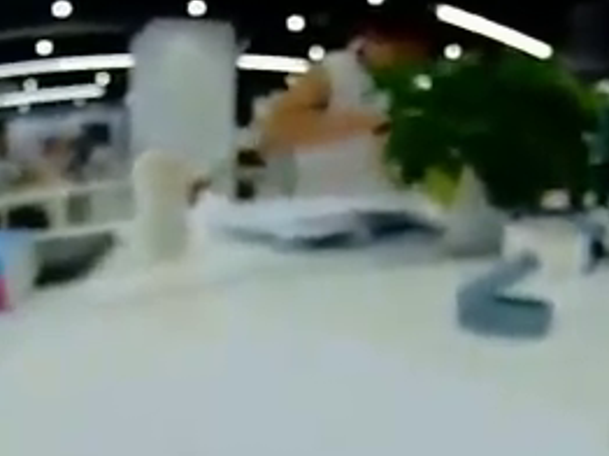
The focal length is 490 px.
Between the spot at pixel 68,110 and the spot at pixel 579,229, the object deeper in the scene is the spot at pixel 68,110.
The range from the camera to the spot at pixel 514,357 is 283 mm.
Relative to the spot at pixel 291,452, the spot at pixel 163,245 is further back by 394 mm.
